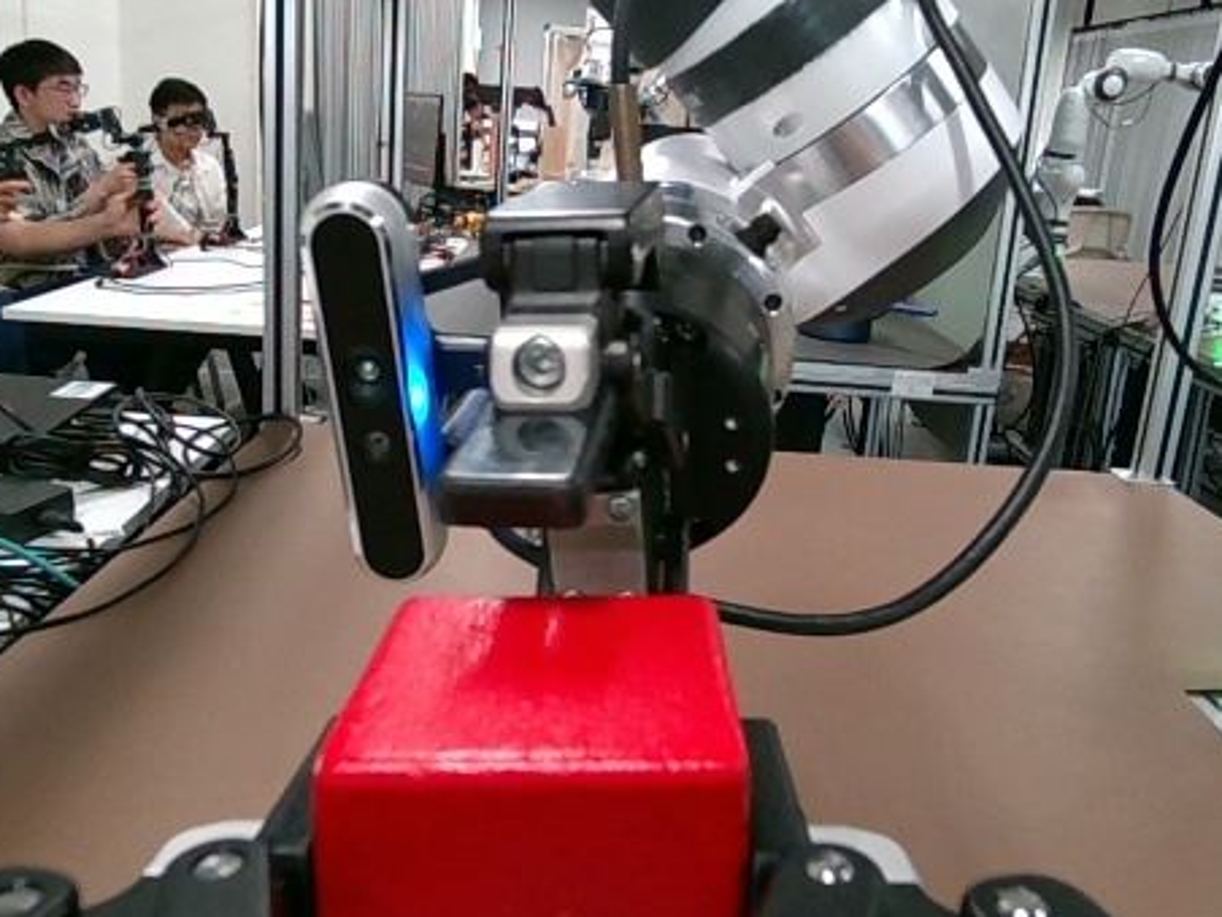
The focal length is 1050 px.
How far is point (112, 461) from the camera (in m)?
1.24
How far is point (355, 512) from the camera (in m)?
0.21
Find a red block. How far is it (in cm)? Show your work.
Location: (533, 785)
Opposite edges: (314, 804), (747, 804)
Apparent size = 747 - 314 = 433 px
Real size: about 4.8 cm
Depth = focal length * real size / apparent size = 1050 * 4.8 / 433 = 11.6 cm
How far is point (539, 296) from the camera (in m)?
0.18
